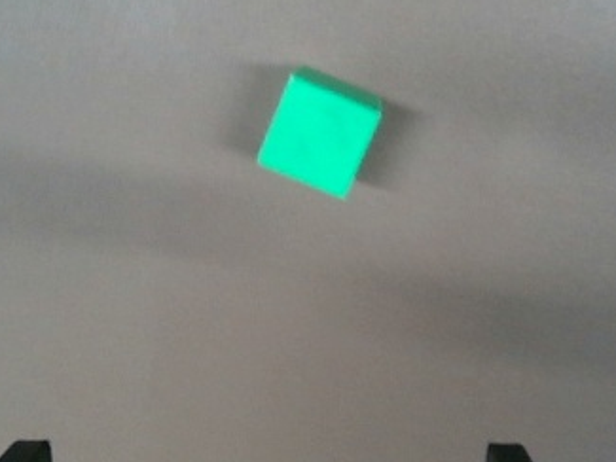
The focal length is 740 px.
(1) For this image, determine the depth of the green cube. Give it in mm. Answer in a sentence.
Solution: That's 272 millimeters.
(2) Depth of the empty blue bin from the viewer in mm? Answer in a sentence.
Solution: I don't see an empty blue bin.
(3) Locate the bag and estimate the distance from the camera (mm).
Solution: I can't spot any bag.
